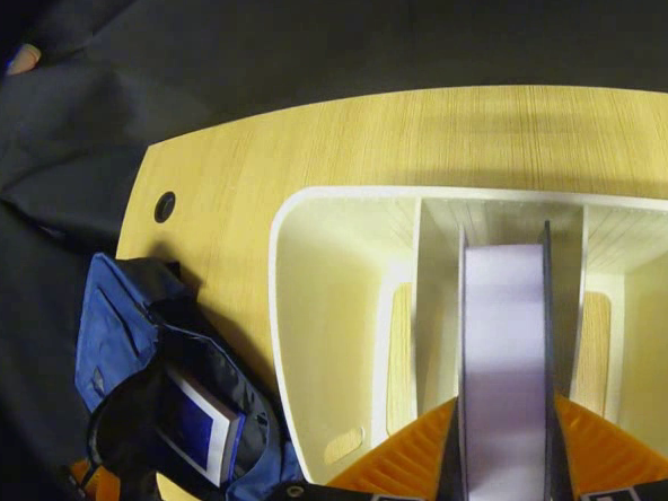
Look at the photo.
Operator: By what amount is the spot at (272, 209) deeper than the spot at (395, 41)?
A: 75 cm
B: 16 cm
C: 35 cm
D: 7 cm
Robot: B
Operator: What's the z-distance of the spot at (640, 350) from the camera?
A: 43 cm
B: 20 cm
Robot: B
Operator: How far away from the viewer does the spot at (546, 397) sit?
A: 24 cm
B: 11 cm
C: 5 cm
Robot: B
Operator: Estimate the distance between the camera and the spot at (397, 392).
A: 33 cm
B: 16 cm
Robot: A
Operator: Distance between the spot at (272, 209) and the spot at (395, 41) please
A: 3 cm
B: 6 cm
C: 12 cm
D: 26 cm
Robot: D
Operator: What's the z-distance of the spot at (515, 106) from the camera?
A: 61 cm
B: 35 cm
Robot: B
Operator: Where along the depth axis is the spot at (392, 491), counting from the camera?
A: 8 cm
B: 5 cm
Robot: A
